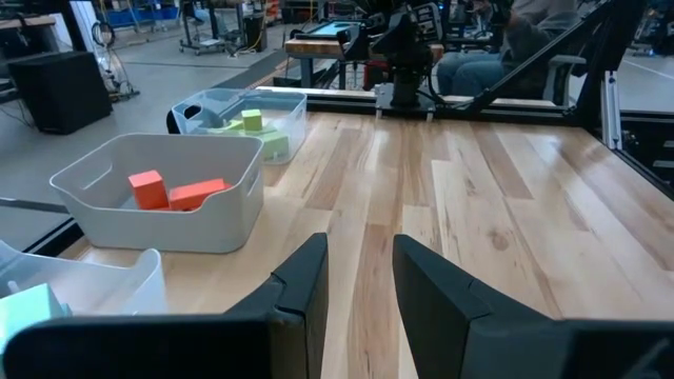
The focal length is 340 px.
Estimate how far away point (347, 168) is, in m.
0.527
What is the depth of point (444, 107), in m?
0.708
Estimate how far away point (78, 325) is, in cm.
3.5
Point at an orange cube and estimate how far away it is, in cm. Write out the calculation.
Pixel: (145, 180)
Endpoints: (134, 195), (163, 187)
Size in pixels = √((163 - 134)² + (195 - 187)²) = 30 px
Physical size ≈ 3.0 cm
Distance = focal length × physical size / size in pixels = 340 × 3.0 / 30 = 34.0 cm
